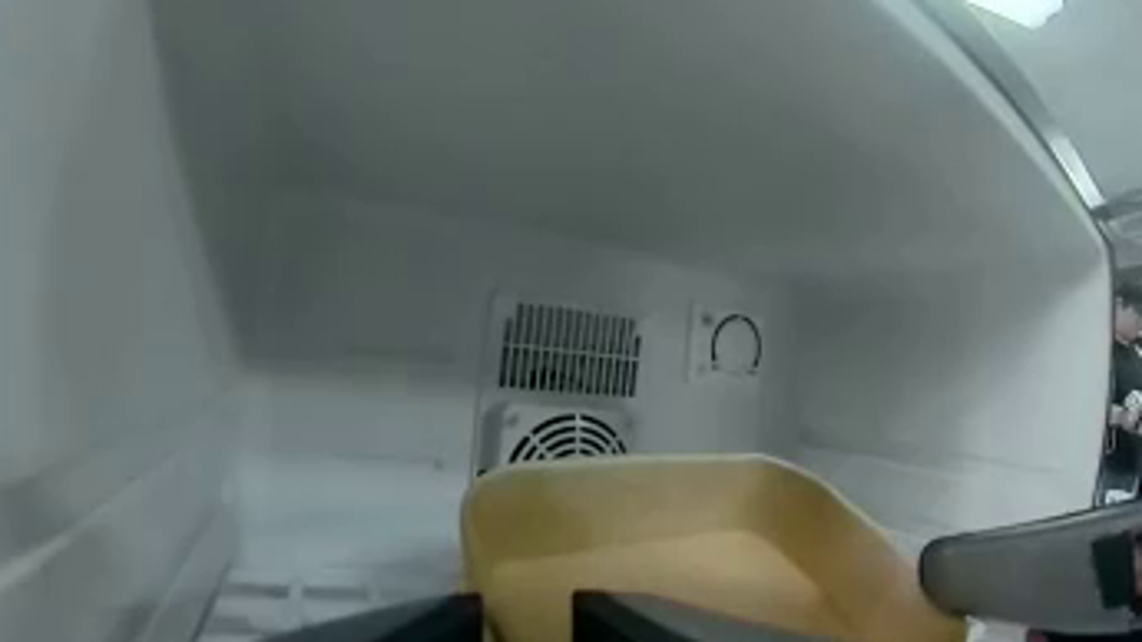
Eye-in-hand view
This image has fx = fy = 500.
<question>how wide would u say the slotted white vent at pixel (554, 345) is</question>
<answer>47 millimeters</answer>
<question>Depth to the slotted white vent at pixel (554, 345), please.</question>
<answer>278 millimeters</answer>
